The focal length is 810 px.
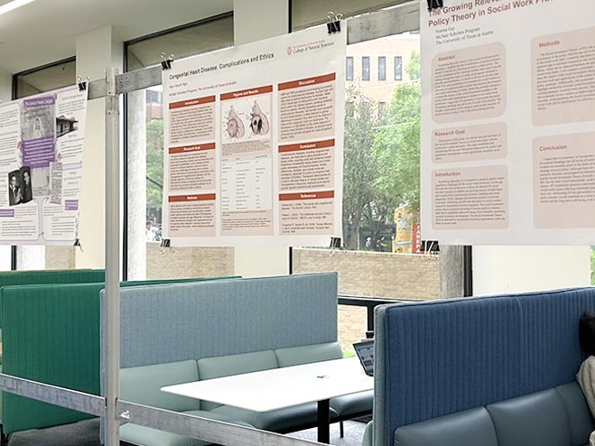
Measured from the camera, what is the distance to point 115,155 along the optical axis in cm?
234

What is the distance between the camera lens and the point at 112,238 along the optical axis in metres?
2.36

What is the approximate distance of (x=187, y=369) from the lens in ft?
15.4

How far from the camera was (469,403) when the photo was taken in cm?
332

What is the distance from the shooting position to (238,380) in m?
4.08

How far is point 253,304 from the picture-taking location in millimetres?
5179

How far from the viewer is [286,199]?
6.69 ft

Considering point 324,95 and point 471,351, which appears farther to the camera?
point 471,351

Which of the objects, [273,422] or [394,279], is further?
[394,279]

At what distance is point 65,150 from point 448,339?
1632 millimetres

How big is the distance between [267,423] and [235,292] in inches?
35.9

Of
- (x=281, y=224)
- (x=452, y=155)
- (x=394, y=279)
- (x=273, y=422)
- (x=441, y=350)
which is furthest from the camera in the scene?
(x=394, y=279)

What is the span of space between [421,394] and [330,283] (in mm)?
2671

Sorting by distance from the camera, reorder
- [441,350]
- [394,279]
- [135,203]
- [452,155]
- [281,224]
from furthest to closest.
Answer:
[135,203] > [394,279] > [441,350] > [281,224] > [452,155]

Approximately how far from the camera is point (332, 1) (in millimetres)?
6692

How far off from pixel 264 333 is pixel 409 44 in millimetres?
2400

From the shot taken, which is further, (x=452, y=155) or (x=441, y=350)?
(x=441, y=350)

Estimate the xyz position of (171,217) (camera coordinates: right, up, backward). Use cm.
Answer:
(-37, 2, -236)

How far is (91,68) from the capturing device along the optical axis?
8.55 m

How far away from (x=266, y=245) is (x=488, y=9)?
0.85 meters

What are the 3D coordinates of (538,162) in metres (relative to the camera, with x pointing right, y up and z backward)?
(0.48, 0.12, -1.60)

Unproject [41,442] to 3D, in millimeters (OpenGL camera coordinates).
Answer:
(-1756, -1513, -5591)
